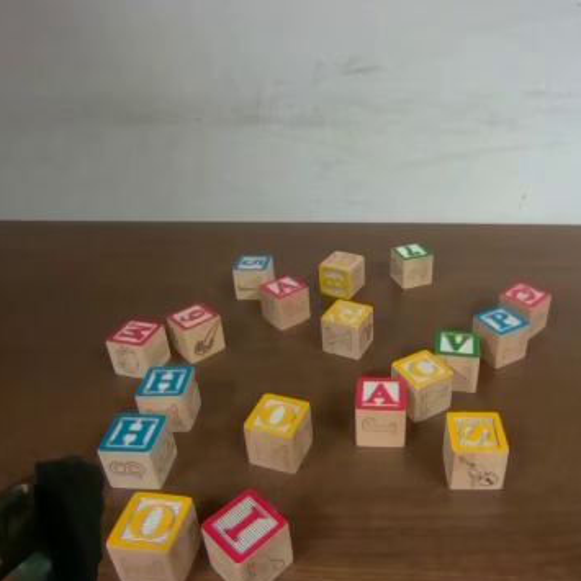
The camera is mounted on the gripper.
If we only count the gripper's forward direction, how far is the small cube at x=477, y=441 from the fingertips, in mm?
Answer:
That'd be 154 millimetres.
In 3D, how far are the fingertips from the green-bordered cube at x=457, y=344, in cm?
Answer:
Approximately 27.7 centimetres.
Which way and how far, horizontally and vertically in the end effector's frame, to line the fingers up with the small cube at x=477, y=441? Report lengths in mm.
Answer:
To center the small cube at x=477, y=441 on the tool axis, the gripper moves 62 millimetres right and 126 millimetres down.
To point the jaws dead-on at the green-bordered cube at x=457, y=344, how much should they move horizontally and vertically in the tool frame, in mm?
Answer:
Move the gripper 65 millimetres right and 119 millimetres down.
